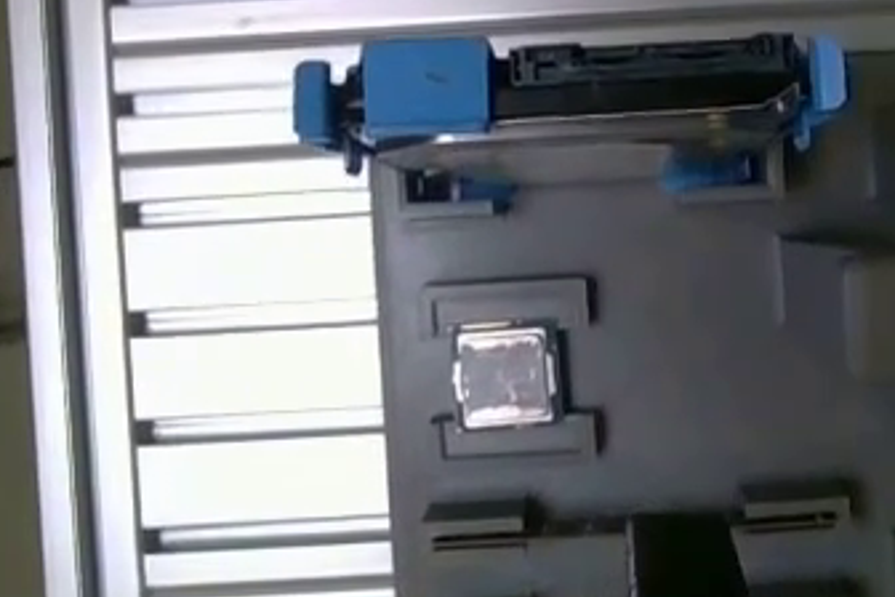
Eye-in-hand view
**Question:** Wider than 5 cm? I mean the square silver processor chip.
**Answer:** no

